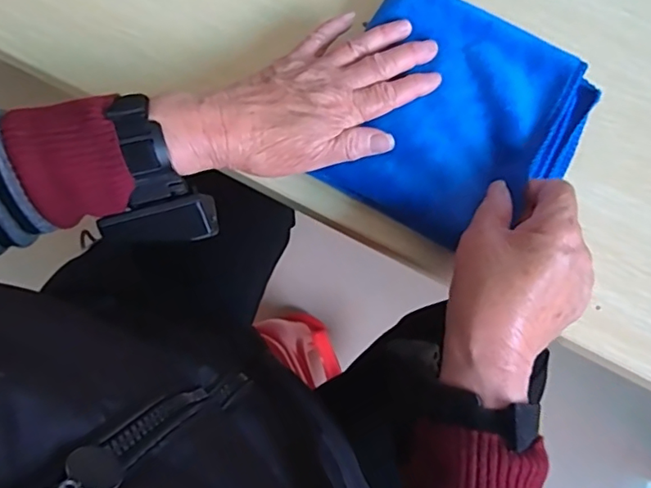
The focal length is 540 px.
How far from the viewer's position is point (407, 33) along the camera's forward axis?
1.244 ft

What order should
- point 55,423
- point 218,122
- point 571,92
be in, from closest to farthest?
point 55,423
point 218,122
point 571,92

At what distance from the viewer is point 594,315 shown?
1.201 ft

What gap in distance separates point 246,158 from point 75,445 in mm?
204

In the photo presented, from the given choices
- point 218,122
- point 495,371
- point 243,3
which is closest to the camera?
point 495,371

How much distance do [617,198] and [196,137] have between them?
299 millimetres

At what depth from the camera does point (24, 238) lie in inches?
13.30

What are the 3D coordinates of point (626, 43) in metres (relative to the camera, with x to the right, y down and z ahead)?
(0.244, -0.162, 0.426)

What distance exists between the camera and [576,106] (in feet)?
1.212

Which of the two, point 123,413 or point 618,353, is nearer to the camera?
point 123,413

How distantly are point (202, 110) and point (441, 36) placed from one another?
0.590 feet

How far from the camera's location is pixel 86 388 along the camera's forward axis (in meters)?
0.192

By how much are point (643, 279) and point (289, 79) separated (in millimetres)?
279

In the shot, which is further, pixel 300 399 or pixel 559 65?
pixel 300 399

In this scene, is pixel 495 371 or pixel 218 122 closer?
pixel 495 371

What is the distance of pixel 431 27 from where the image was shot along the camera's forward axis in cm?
38.2

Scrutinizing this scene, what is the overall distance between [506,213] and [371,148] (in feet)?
0.314

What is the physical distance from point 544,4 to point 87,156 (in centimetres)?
38.2

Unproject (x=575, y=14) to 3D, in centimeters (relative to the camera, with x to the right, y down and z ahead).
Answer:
(21.1, -19.4, 44.2)

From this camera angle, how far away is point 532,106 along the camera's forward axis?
0.365 meters

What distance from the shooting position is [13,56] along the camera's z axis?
42.5 centimetres

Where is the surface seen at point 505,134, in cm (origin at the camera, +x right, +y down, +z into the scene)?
(12.3, -7.4, 36.3)

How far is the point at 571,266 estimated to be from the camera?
29.2cm
